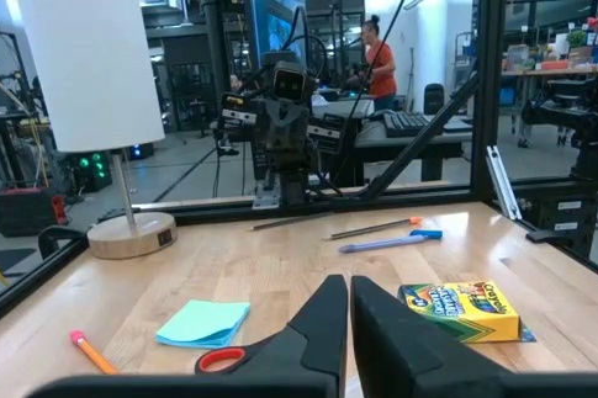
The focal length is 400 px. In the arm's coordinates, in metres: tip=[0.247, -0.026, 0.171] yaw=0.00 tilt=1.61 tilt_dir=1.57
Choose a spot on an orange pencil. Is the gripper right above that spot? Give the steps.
Orange pencil: at (78, 337)
Where the gripper would land: below the picture
Error right in the picture ~ -0.267 m
Error up in the picture ~ 0.258 m
Picture right, in the arm's axes = (cos(yaw), sin(yaw)) = (cos(0.00), sin(0.00)) = (1.000, 0.000)
Picture up, in the arm's axes = (-sin(yaw), cos(yaw)) = (0.000, 1.000)
Move = error right * picture right + error up * picture up = -0.267 * (1.000, 0.000) + 0.258 * (0.000, 1.000) = (-0.267, 0.258) m
Goal = tip + move = (0.247, -0.026) + (-0.267, 0.258) = (-0.020, 0.232) m
Distance to move = sqrt((-0.267)**2 + 0.258**2) = 0.371 m
Lined up (within 0.02 m)? 0.371 >= 0.02, so no
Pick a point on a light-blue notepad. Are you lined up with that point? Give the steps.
Light-blue notepad: at (201, 327)
Where the gripper would land: below the picture
Error right in the picture ~ -0.139 m
Error up in the picture ~ 0.265 m
Picture right, in the arm's axes = (cos(yaw), sin(yaw)) = (cos(0.00), sin(0.00)) = (1.000, 0.000)
Picture up, in the arm's axes = (-sin(yaw), cos(yaw)) = (0.000, 1.000)
Move = error right * picture right + error up * picture up = -0.139 * (1.000, 0.000) + 0.265 * (0.000, 1.000) = (-0.139, 0.265) m
Goal = tip + move = (0.247, -0.026) + (-0.139, 0.265) = (0.108, 0.239) m
Distance to move = sqrt((-0.139)**2 + 0.265**2) = 0.299 m
Lined up (within 0.02 m)? 0.299 >= 0.02, so no
